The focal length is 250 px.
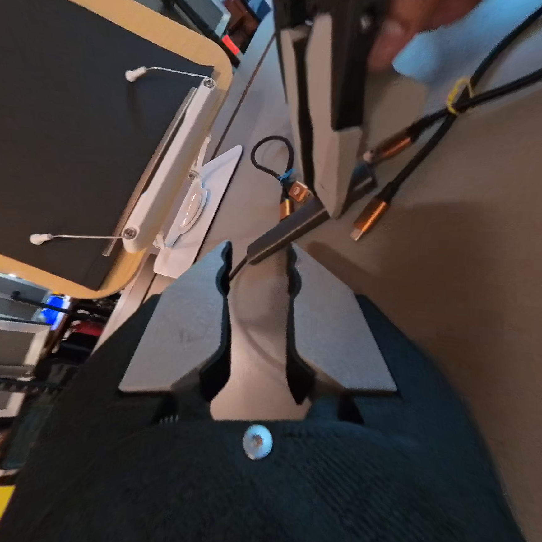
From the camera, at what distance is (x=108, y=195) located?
0.25 meters

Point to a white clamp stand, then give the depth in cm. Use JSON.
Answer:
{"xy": [171, 178], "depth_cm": 25.9}

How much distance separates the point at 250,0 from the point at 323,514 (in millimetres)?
3016

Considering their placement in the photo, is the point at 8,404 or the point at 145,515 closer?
the point at 145,515

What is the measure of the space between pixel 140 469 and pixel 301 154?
0.574 feet

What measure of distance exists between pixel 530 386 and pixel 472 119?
0.14 m

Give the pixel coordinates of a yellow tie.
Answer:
(459, 98)

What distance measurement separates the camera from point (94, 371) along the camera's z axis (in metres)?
0.07

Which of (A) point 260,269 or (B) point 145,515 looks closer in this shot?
(B) point 145,515

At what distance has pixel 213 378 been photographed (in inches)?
2.80

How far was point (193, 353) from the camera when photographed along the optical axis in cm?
7.1

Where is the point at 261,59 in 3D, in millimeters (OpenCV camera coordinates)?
(-21, -436, 507)

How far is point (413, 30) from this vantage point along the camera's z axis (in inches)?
4.20

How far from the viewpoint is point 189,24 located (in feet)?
2.28

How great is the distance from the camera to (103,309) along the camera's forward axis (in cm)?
236.5

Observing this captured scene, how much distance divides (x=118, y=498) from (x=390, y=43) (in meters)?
0.17

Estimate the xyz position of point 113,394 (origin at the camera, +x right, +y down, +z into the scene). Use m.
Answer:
(-0.039, 0.030, 0.061)

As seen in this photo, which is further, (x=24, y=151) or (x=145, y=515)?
(x=24, y=151)

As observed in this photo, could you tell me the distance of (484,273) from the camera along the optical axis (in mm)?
111
